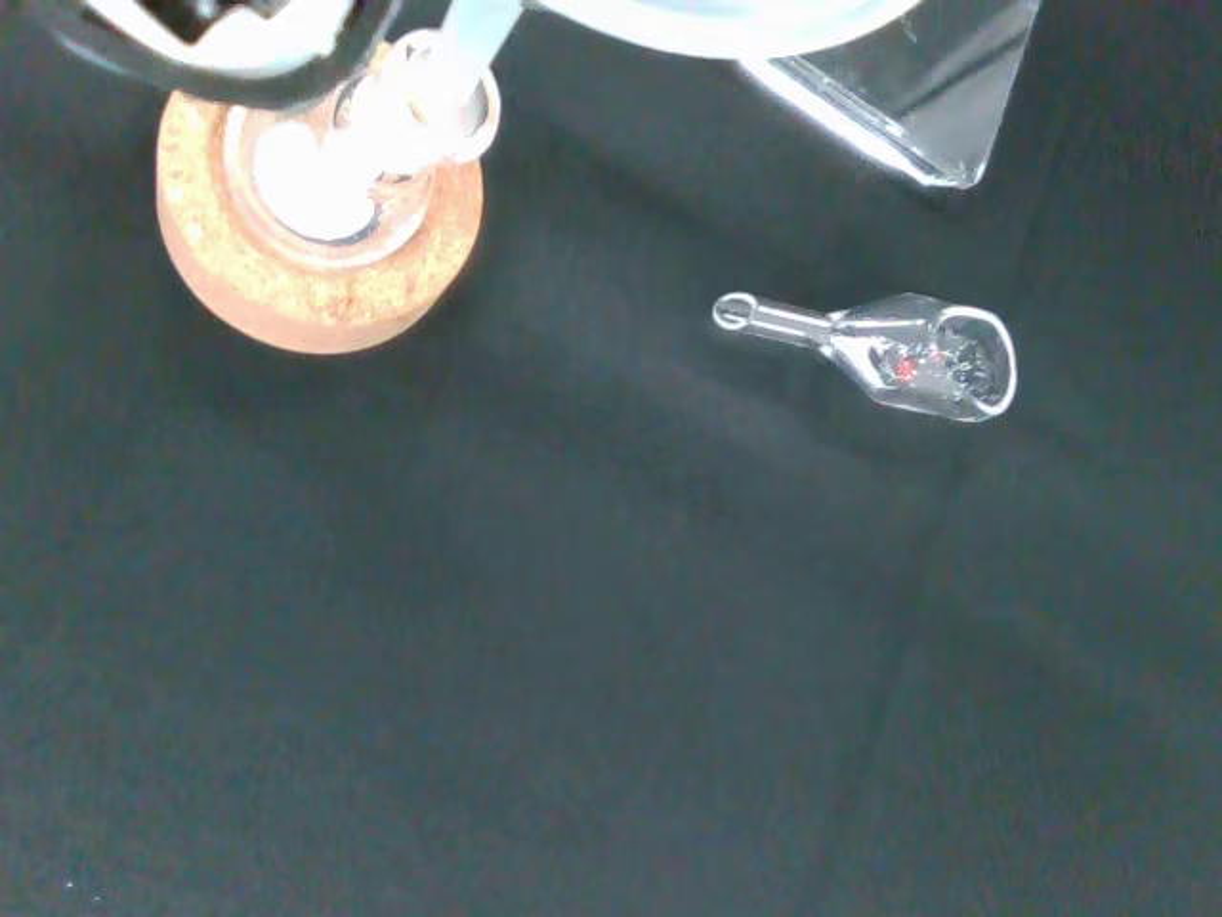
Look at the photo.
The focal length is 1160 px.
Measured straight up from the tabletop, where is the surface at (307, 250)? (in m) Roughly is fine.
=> 0.03 m
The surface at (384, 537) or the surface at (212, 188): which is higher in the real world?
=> the surface at (212, 188)
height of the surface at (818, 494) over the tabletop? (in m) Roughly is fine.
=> 0.00 m
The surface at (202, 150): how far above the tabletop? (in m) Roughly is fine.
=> 0.03 m
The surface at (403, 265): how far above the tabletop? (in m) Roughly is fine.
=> 0.03 m
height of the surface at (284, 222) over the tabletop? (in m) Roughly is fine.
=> 0.03 m
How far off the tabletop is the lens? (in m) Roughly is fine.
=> 0.31 m
